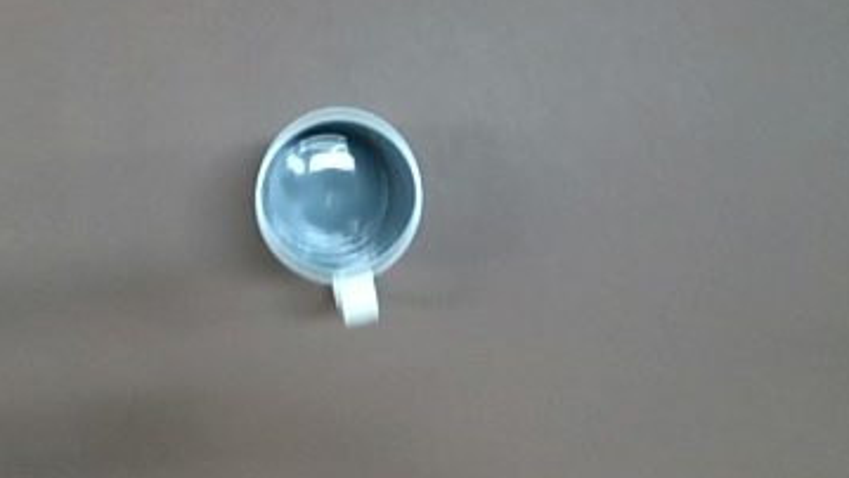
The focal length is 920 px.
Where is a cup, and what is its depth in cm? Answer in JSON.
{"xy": [336, 183], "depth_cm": 51.3}
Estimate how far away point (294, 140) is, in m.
0.484
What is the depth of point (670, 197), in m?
0.542
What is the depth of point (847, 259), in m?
0.547
